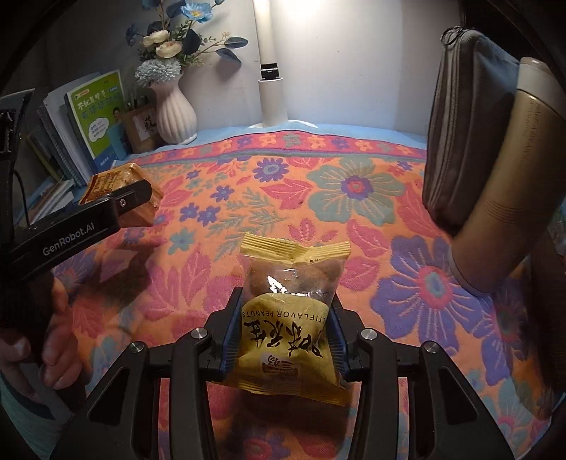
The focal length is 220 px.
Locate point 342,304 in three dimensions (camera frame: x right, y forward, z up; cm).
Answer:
(4.5, 15.0, -5.0)

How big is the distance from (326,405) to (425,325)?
91 mm

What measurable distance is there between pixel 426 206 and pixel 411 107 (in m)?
0.306

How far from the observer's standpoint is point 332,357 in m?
0.081

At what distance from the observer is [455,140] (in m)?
0.128

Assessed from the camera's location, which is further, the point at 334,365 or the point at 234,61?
the point at 234,61

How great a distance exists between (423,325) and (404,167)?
22.7 cm

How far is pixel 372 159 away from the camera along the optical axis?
281 mm

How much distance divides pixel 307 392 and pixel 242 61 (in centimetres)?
52.3

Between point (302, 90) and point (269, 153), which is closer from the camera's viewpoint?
point (269, 153)

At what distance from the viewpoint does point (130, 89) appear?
38.5 cm

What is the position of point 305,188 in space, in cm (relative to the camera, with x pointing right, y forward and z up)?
(2.9, 25.1, 5.6)

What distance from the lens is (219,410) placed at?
102 millimetres

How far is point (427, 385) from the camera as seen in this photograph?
1.79 inches

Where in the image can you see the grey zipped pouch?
(463,124)

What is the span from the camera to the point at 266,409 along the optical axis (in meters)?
0.103

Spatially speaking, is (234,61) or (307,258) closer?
(307,258)

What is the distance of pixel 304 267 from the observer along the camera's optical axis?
0.338ft
